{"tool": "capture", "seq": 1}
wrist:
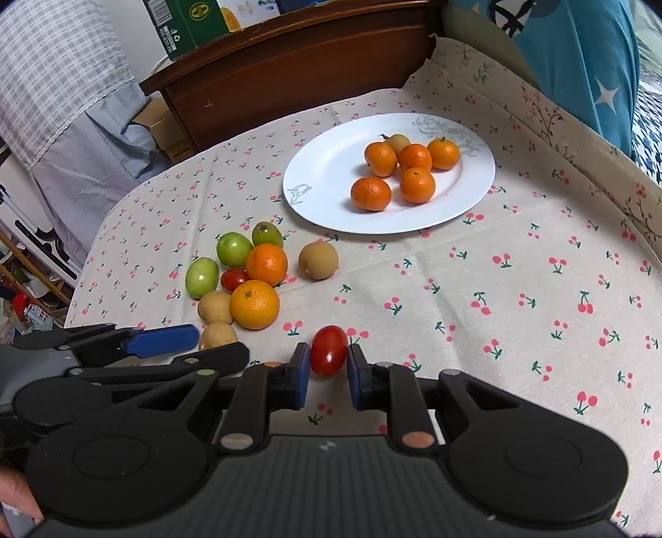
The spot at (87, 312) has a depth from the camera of 29 centimetres.
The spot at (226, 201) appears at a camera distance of 33 centimetres.
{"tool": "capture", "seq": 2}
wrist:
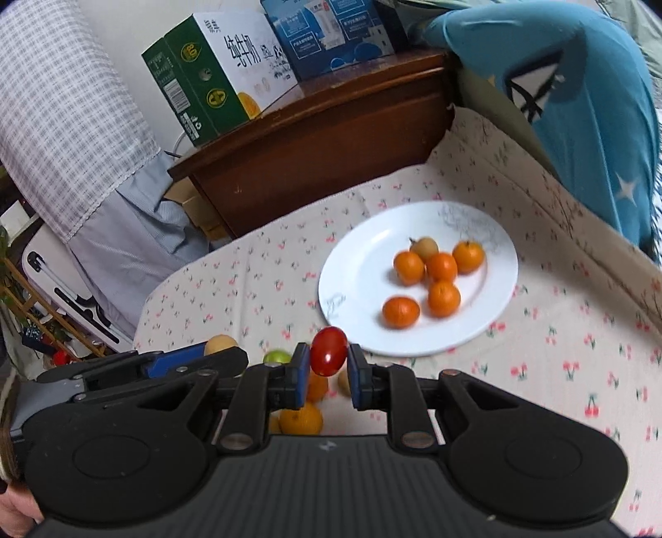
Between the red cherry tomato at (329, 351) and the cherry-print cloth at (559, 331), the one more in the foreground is the red cherry tomato.
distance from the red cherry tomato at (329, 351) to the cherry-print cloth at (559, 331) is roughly 19 centimetres
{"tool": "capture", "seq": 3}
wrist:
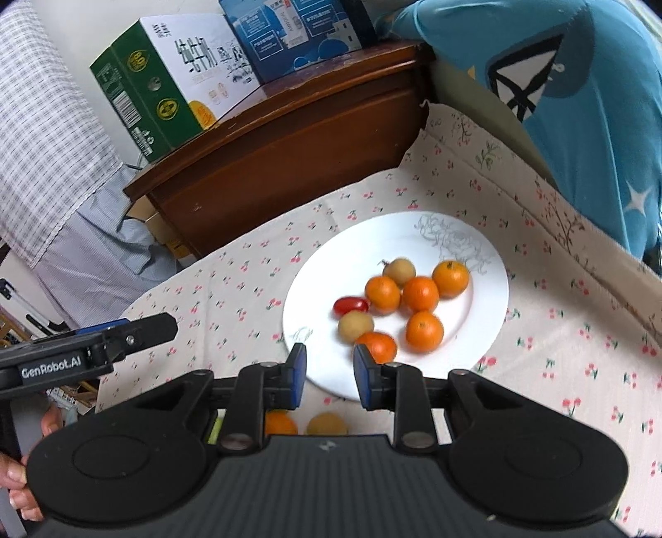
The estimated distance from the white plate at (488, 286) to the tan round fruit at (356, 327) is 11 centimetres.
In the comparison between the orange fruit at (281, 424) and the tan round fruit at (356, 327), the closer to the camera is the orange fruit.
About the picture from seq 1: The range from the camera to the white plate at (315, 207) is 26 centimetres.
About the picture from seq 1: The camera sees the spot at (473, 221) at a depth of 21 centimetres.
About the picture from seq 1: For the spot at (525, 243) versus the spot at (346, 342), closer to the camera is the spot at (346, 342).
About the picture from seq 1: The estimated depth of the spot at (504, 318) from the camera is 16 centimetres.
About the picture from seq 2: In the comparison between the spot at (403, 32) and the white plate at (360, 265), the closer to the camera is the white plate at (360, 265).
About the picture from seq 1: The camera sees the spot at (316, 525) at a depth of 4 centimetres.
